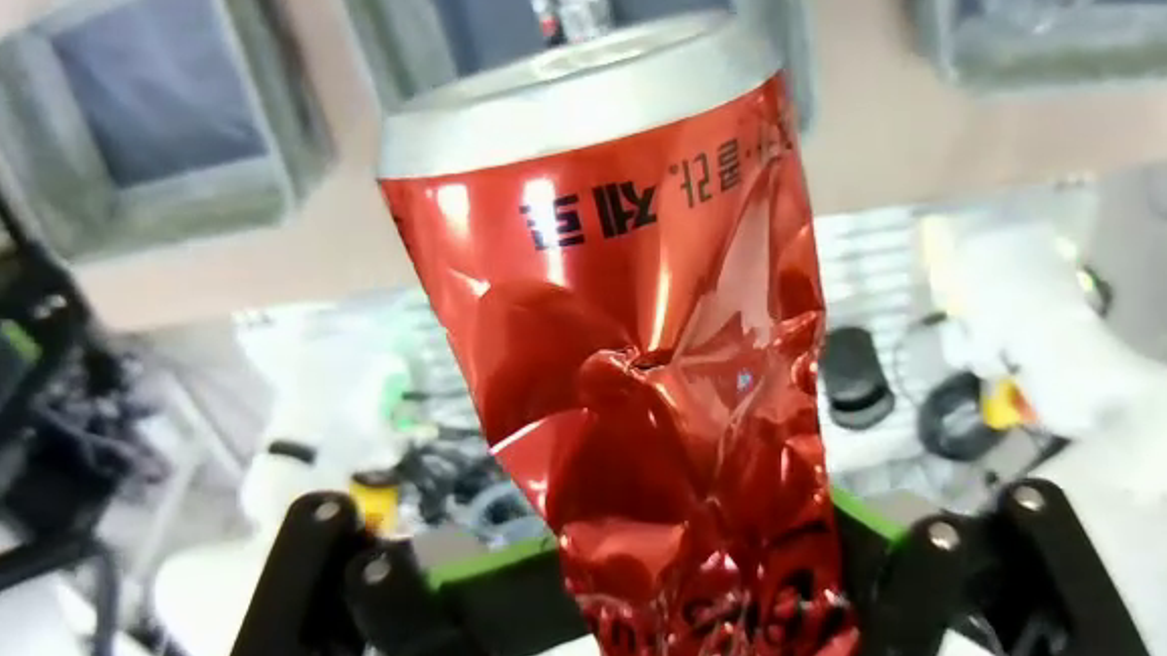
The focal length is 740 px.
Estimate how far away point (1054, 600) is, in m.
0.08
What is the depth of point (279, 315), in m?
0.85
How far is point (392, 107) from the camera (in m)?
0.47
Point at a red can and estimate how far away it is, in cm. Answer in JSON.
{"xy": [596, 198], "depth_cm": 8.3}
